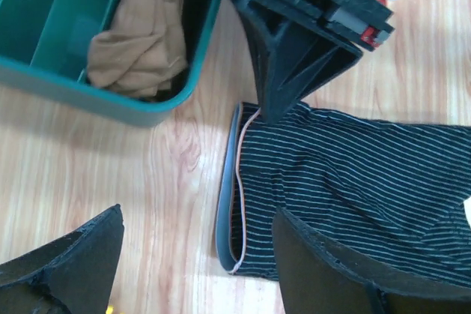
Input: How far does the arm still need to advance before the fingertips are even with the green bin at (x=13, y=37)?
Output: 13.8 cm
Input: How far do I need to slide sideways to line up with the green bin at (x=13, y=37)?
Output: left: 13.1 cm
